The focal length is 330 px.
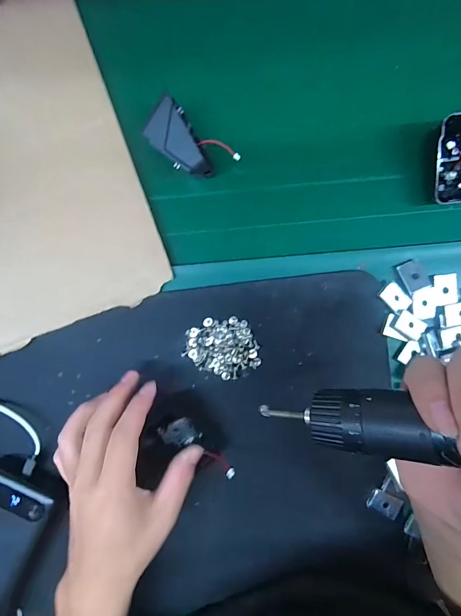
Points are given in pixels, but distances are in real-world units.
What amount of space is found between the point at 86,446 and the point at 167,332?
0.368 feet

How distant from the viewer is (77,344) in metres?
0.31

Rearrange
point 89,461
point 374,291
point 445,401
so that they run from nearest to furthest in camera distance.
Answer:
point 445,401 → point 89,461 → point 374,291

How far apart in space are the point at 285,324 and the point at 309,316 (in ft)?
0.08

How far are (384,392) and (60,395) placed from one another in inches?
11.10

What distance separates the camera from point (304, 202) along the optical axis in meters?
0.33

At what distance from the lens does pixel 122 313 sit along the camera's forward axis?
0.30 metres

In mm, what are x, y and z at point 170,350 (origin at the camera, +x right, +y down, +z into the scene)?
(-56, 39, 308)

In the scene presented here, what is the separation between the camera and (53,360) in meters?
0.31

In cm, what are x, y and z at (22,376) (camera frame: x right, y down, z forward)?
(-19.5, 6.4, 31.2)

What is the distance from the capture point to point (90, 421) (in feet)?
0.84

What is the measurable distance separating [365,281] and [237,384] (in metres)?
0.15

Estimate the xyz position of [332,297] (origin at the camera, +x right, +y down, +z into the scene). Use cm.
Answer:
(9.4, -0.9, 30.8)

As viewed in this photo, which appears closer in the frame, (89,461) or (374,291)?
(89,461)

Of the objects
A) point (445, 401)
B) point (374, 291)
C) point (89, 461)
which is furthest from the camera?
point (374, 291)

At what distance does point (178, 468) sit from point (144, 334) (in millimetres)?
119

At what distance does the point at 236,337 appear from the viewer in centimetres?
30.5

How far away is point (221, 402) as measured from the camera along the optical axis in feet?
1.02

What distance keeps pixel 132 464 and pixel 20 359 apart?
0.16 metres

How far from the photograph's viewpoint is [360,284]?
306mm

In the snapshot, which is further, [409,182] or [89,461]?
[409,182]

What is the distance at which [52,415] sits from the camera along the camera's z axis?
1.030 ft

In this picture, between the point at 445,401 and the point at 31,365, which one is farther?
the point at 31,365
